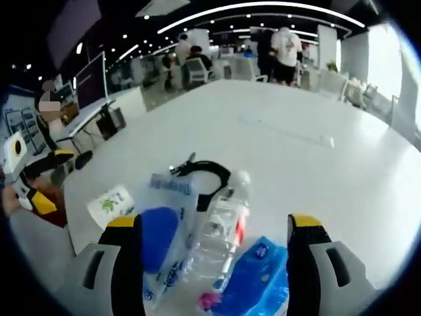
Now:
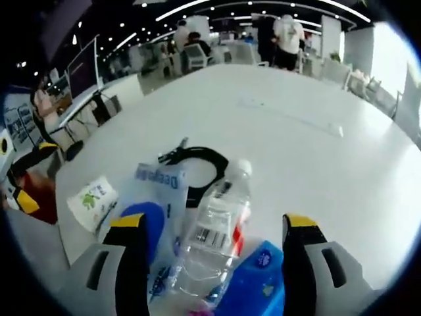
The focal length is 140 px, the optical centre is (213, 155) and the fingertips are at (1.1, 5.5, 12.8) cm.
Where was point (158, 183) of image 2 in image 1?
[171, 191]
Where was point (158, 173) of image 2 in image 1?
[172, 182]
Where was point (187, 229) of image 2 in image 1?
[198, 228]
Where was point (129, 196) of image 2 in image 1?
[145, 202]
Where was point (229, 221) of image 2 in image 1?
[232, 218]
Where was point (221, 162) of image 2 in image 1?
[224, 173]
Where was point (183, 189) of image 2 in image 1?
[194, 196]
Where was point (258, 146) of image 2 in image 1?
[256, 159]
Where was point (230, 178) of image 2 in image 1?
[232, 185]
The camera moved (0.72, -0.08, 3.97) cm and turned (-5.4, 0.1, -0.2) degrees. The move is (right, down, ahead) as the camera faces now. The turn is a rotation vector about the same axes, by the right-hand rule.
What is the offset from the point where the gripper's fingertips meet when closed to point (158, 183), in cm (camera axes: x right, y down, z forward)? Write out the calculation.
In image 1: (171, 191)
Lens distortion: too large to triangulate
Depth ≈ 17.4 cm
Right of the camera ≈ -7.4 cm
Down from the camera ≈ 3.7 cm
Offset = (right, down, depth) - fingertips = (-7.4, 3.7, 17.4) - (1.1, 5.5, 12.8) = (-8.5, -1.8, 4.6) cm
Between the fingers? no
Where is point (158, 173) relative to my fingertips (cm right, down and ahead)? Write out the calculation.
In image 1: (172, 182)
Lens distortion: too large to triangulate
Depth ≈ 17.5 cm
Right of the camera ≈ -7.3 cm
Down from the camera ≈ 2.4 cm
Offset = (right, down, depth) - fingertips = (-7.3, 2.4, 17.5) - (1.1, 5.5, 12.8) = (-8.4, -3.1, 4.7) cm
Between the fingers? no
